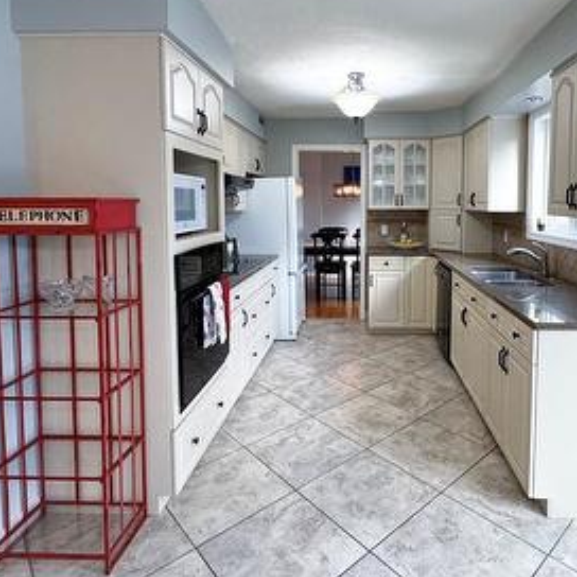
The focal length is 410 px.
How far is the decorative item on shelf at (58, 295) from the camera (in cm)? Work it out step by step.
Edges: (39, 294), (77, 294)
Physical size ≈ 15.6 cm
Apparent size = 77 - 39 = 38 px
Distance = focal length · physical size / apparent size = 410 · 15.6 / 38 = 168.3 cm
